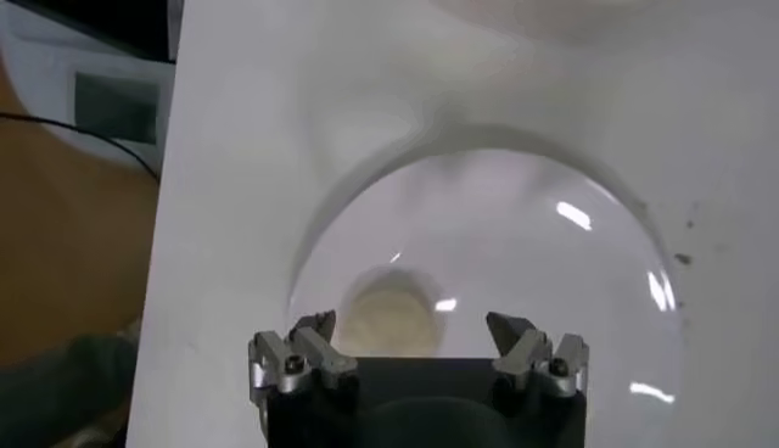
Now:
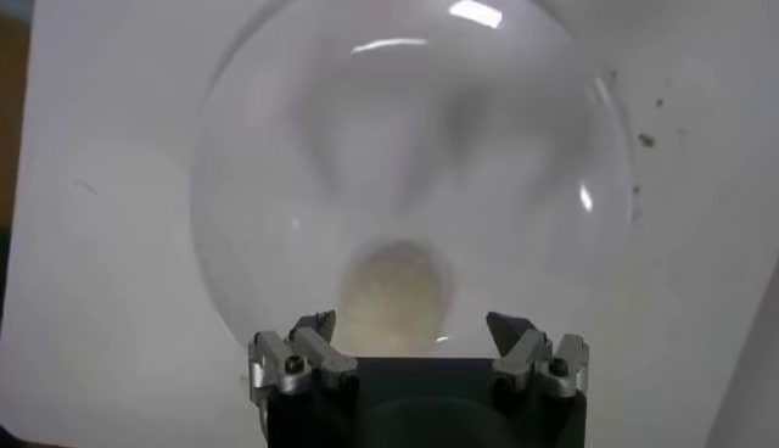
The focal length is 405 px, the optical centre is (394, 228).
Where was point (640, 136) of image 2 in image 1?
[677, 256]
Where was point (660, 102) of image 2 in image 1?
[690, 224]
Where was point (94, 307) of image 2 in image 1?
out of view
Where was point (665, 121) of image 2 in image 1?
[697, 239]
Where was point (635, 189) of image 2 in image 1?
[679, 303]
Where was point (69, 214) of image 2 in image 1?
[178, 370]
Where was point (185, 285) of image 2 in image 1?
hidden
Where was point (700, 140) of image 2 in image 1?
[734, 253]
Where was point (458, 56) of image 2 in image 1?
[504, 207]
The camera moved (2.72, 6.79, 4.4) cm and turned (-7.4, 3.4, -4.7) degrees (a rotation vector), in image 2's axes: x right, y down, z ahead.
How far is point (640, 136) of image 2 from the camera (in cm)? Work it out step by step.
In image 1: (677, 256)
Lens distortion: small
Without the rotation = (677, 256) rotated by (7.4, -3.4, 4.7) degrees = (641, 225)
Parallax in y = 225 − 136 = 89 px
Pixels from centre = 225 − 228 = -3 px
Depth = (focal length × move down − pixels from centre × move ahead) ÷ parallax = (405 × 6.79 − (-3) × 4.4) ÷ 89 = (2749.95 − (-13.2)) ÷ 89 = 2763.15 ÷ 89 = 31.0 cm
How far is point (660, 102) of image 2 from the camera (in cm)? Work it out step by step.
In image 1: (690, 224)
Lens distortion: small
Without the rotation = (690, 224) rotated by (7.4, -3.4, 4.7) degrees = (658, 195)
Parallax in y = 195 − 102 = 93 px
Pixels from centre = 195 − 228 = -33 px
Depth = (focal length × move down − pixels from centre × move ahead) ÷ parallax = (405 × 6.79 − (-33) × 4.4) ÷ 93 = (2749.95 − (-145.2)) ÷ 93 = 2895.15 ÷ 93 = 31.1 cm
